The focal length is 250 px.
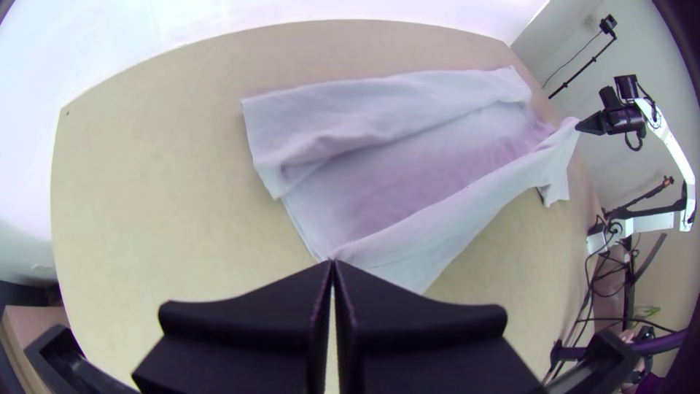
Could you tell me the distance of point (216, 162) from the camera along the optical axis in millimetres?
236

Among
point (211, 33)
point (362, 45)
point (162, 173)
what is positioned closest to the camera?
point (162, 173)

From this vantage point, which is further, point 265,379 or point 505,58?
point 505,58

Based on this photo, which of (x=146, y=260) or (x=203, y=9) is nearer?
(x=146, y=260)

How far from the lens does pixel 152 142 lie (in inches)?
8.77

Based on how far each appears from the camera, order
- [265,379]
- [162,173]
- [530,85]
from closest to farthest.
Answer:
[265,379] → [162,173] → [530,85]

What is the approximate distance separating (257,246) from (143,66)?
32.0cm

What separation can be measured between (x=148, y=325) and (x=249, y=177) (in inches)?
7.17

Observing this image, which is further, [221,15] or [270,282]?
[221,15]

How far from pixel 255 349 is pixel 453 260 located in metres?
0.277

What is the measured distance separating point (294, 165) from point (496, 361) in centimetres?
23.0

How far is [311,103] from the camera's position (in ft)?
0.900

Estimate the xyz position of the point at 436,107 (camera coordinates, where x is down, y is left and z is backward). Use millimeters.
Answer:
(-134, -148, -327)

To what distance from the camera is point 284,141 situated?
24.6 centimetres

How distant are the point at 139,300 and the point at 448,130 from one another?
16.93 inches

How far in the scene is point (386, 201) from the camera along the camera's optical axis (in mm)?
268

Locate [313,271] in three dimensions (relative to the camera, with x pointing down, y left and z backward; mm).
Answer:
(25, 7, -87)

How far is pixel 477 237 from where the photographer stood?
286 mm

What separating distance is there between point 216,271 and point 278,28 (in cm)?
36.5

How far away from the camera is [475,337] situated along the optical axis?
0.126 feet

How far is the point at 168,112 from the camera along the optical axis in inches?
9.41

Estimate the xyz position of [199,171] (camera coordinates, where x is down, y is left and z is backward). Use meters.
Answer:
(-0.029, 0.136, -0.229)

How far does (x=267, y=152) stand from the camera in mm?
241
